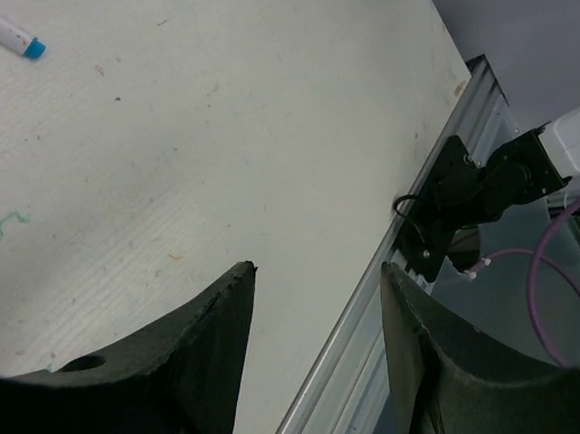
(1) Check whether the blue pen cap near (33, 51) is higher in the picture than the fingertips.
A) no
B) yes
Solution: B
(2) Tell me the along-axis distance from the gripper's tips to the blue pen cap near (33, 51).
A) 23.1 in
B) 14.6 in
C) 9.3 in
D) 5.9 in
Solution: D
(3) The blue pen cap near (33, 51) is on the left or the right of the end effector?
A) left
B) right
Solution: A
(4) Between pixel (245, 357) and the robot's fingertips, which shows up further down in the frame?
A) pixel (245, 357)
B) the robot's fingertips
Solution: A
